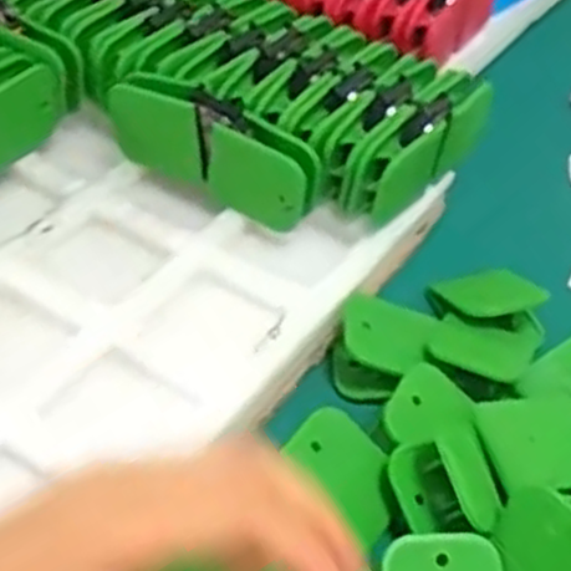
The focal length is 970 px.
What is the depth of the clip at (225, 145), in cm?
50.7
